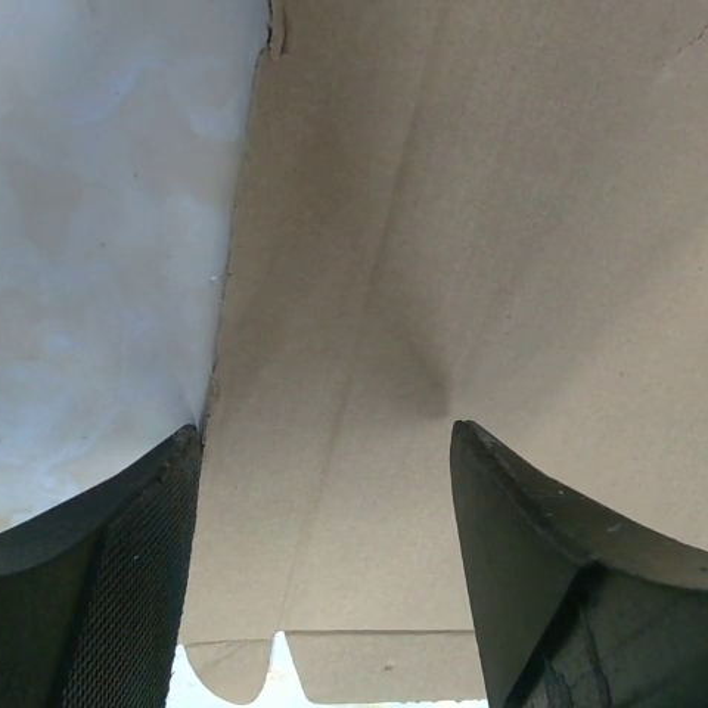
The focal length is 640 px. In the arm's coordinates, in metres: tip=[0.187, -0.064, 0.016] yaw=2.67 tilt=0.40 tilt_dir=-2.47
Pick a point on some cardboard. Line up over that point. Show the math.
Cardboard: pixel (592, 224)
Spot straight below the gripper: (325, 418)
Error right in the picture ≈ 0.059 m
Error up in the picture ≈ 0.047 m
Picture right, in the arm's axes = (cos(yaw), sin(yaw)) = (cos(2.67), sin(2.67)) = (-0.891, 0.454)
Picture up, in the arm's axes = (-sin(yaw), cos(yaw)) = (-0.454, -0.891)
Move = error right × picture right + error up × picture up = 0.059 × (-0.891, 0.454) + 0.047 × (-0.454, -0.891) = (-0.074, -0.015) m
Goal = tip + move = (0.187, -0.064) + (-0.074, -0.015) = (0.113, -0.079) m
Length of the move = √((-0.074)² + (-0.015)²) = 0.076 m
Lined up already (within 0.02 m)? 0.076 ≥ 0.02, so no
